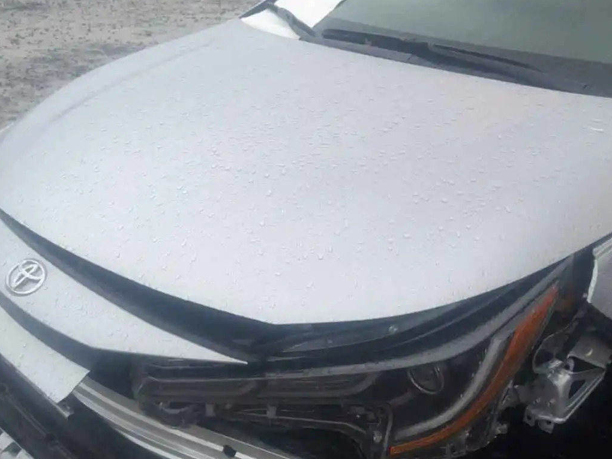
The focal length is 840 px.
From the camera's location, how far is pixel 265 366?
5.13 ft

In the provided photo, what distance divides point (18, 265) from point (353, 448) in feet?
2.72

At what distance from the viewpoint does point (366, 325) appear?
1.54m

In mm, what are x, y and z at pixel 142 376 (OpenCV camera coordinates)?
(-310, 282, 1645)

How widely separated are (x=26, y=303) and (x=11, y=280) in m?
0.10

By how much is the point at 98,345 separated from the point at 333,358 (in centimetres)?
46

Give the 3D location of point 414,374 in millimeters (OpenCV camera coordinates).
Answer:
(203, 273, 1565)

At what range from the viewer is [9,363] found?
1.82 meters

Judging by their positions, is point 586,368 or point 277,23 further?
point 277,23

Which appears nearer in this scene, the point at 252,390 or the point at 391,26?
the point at 252,390

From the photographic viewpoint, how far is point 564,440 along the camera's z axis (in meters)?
1.86

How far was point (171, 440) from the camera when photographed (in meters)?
1.71

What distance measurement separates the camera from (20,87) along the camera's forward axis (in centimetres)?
607

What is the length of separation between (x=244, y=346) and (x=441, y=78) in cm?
99

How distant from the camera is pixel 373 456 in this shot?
1599 mm

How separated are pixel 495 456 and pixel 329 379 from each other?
1.70 feet

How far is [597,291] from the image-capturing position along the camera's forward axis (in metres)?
1.60

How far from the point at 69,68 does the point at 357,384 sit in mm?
5479

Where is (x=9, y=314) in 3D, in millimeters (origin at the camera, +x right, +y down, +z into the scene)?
(-637, 186, 1904)

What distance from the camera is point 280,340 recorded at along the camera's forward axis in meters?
1.58
